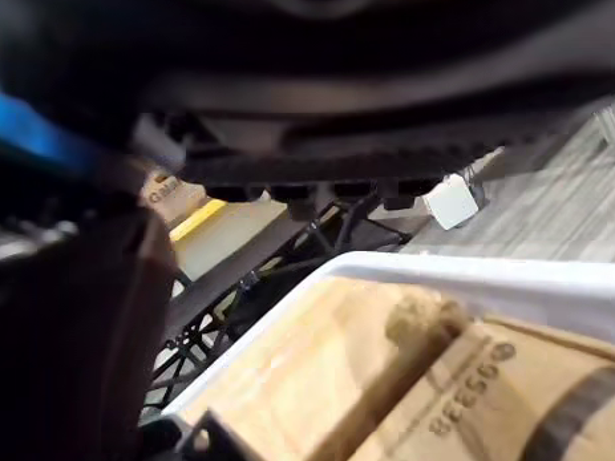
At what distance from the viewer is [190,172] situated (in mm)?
71

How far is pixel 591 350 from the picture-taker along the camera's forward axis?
10.8 centimetres

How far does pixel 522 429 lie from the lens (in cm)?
9.8

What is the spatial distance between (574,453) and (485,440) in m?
0.02

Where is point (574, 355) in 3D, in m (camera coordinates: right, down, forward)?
(0.072, 0.034, 0.111)

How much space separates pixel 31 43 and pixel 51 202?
0.02 metres

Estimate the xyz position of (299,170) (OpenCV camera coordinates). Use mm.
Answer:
(-1, -11, 74)

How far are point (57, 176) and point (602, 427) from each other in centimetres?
11.8

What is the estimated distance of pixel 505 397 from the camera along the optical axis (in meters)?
0.11

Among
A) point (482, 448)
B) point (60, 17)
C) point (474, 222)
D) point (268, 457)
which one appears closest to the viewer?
point (60, 17)

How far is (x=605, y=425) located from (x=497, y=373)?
2.9cm

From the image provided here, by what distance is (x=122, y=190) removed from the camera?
60 mm

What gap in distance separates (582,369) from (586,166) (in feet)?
4.76

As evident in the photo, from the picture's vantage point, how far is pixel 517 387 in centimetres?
11.0

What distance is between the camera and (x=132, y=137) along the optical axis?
0.186 ft

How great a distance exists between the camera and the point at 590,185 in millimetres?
1206

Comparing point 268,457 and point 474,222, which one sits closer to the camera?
point 268,457

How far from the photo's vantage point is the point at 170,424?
74 mm

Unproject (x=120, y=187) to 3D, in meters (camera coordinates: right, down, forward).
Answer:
(-0.028, -0.006, 0.060)

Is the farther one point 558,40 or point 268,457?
point 268,457

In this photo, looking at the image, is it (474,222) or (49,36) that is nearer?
(49,36)

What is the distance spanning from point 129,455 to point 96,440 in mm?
12

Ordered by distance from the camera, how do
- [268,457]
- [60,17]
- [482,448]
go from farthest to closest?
[268,457] > [482,448] > [60,17]
